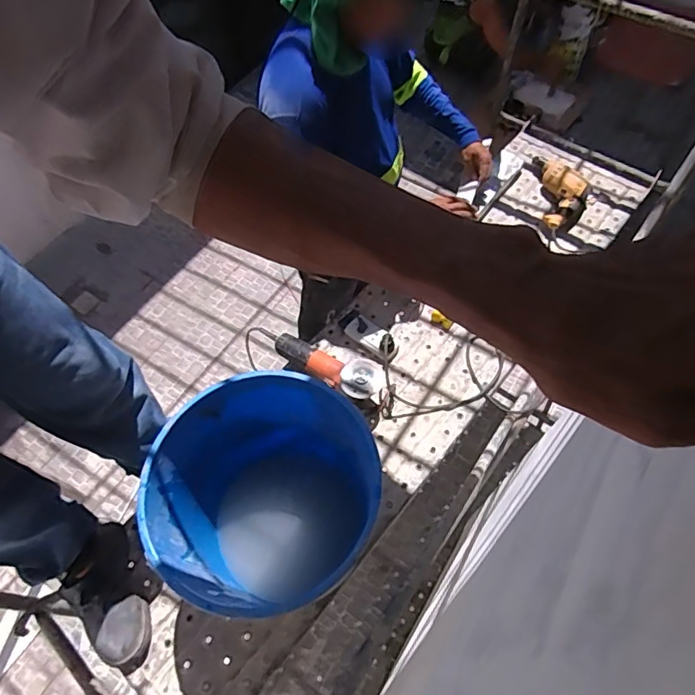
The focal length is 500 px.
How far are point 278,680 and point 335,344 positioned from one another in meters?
1.206

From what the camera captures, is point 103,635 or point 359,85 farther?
point 359,85

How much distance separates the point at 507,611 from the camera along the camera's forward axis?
543mm

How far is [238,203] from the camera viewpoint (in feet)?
0.940

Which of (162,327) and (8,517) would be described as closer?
(8,517)

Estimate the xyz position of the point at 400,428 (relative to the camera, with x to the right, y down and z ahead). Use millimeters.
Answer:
(119, 181, 1129)

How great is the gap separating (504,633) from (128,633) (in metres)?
0.690

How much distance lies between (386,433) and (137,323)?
5.507 ft

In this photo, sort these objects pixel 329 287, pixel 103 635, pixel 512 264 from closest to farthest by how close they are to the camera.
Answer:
pixel 512 264, pixel 103 635, pixel 329 287

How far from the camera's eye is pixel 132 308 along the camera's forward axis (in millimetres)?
2446

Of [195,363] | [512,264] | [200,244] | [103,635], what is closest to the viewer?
[512,264]

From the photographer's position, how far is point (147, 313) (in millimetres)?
2419

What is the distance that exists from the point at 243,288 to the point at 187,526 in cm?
179.8

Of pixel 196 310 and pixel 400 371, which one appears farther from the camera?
pixel 196 310

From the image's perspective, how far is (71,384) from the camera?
652 mm

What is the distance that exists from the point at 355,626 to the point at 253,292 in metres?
1.523

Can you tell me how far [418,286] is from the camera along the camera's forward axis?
24.0 cm

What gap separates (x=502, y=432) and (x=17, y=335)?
34.18 inches

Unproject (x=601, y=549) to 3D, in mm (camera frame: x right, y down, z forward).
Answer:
(196, 155, 387)

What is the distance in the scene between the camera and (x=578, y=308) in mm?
204

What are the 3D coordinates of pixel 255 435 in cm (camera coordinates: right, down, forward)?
(-17.9, 17.1, 97.5)

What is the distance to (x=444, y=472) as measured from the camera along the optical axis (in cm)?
202.0

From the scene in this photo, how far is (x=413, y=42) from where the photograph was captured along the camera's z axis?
1.032 meters
